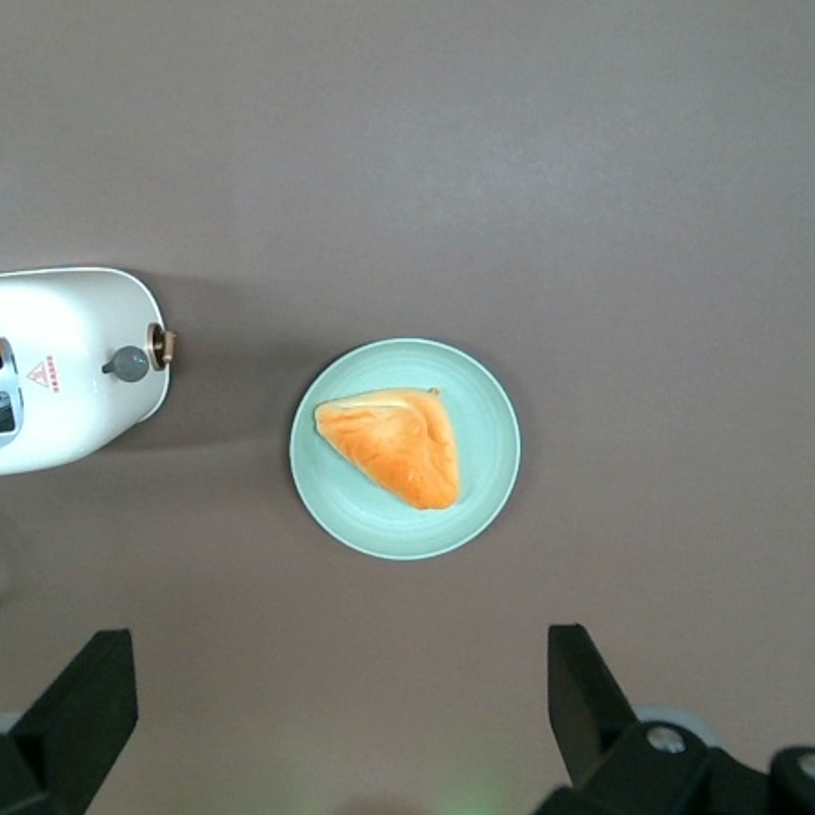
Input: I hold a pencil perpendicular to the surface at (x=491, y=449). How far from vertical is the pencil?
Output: About 10°
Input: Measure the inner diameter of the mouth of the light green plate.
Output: About 18 cm
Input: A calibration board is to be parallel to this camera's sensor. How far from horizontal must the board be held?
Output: About 12°
